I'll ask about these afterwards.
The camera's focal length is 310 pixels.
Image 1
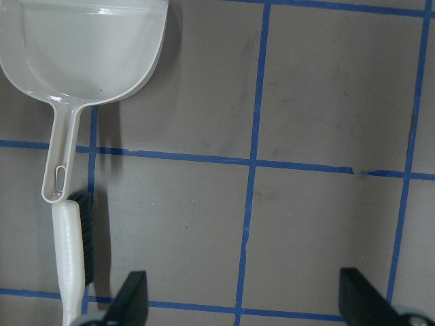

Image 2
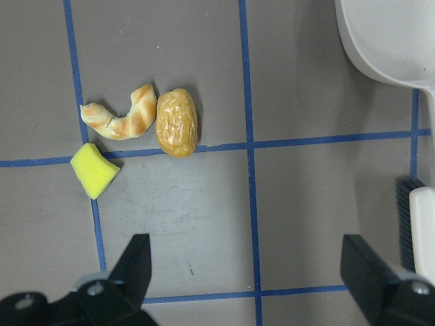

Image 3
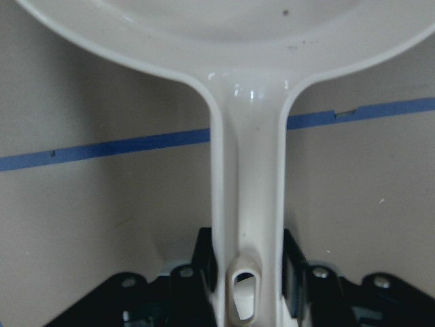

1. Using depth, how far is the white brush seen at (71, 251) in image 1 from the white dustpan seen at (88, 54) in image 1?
Approximately 11.3 inches
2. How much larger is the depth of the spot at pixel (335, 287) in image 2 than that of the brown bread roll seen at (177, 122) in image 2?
Approximately 3.3 inches
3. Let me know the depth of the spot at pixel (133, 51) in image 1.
Approximately 18.4 inches
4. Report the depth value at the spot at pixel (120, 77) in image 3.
Approximately 7.7 inches
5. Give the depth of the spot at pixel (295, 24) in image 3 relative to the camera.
Approximately 6.2 inches
